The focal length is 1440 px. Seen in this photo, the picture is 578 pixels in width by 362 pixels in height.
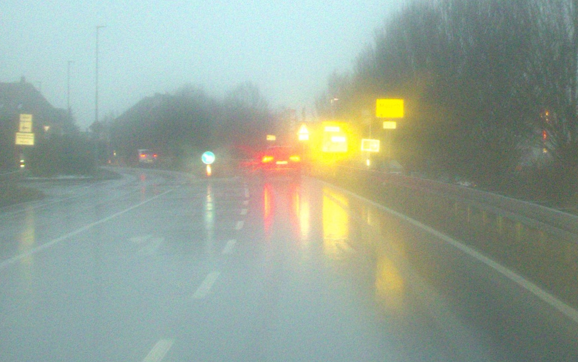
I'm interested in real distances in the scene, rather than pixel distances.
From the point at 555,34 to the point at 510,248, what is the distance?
1331 centimetres

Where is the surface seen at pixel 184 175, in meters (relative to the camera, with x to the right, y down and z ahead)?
(-5.02, -0.26, 69.59)

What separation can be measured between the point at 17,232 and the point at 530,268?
56.5 metres

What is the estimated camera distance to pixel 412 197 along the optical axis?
48.5 metres

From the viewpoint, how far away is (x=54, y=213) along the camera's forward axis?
7201 cm

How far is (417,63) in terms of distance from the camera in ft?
158

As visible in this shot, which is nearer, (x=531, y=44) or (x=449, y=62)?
(x=531, y=44)

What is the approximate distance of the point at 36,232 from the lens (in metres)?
71.6

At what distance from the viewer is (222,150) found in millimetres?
69686

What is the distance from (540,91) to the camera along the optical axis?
33.5 meters

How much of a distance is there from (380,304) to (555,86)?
1751 centimetres

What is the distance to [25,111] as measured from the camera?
2811 inches

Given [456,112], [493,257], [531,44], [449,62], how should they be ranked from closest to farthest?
[493,257]
[531,44]
[456,112]
[449,62]

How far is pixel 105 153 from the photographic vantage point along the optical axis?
7763 cm

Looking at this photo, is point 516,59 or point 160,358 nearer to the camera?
point 160,358

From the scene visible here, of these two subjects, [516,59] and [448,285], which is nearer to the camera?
[516,59]

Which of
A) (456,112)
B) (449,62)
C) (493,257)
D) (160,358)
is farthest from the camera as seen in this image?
(449,62)

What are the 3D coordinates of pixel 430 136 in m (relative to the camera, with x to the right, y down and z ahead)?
(4.74, -1.48, 48.20)

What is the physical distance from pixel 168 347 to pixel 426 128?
38181 mm

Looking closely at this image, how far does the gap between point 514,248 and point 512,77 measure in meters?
12.8

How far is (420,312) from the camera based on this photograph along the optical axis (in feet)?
158

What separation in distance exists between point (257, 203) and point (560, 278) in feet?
178

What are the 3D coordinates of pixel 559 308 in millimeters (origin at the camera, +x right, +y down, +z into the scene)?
(2540, 1194, 13569)
